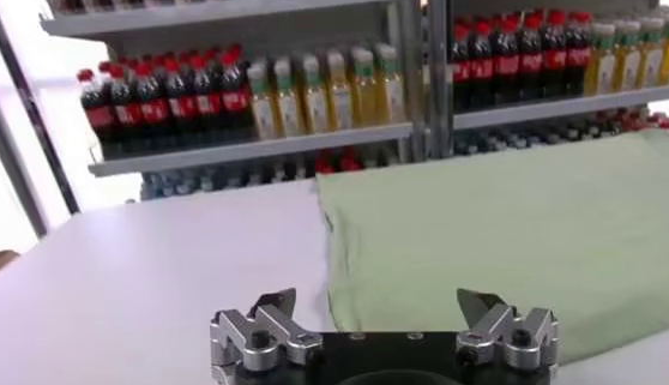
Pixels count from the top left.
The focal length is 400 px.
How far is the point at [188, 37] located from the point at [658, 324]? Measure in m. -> 1.379m
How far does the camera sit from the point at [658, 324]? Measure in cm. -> 26.8cm
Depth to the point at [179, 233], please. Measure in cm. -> 48.9cm
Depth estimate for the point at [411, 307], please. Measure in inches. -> 12.5in
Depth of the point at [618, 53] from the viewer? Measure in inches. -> 42.9in
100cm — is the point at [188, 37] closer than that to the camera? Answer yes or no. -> no
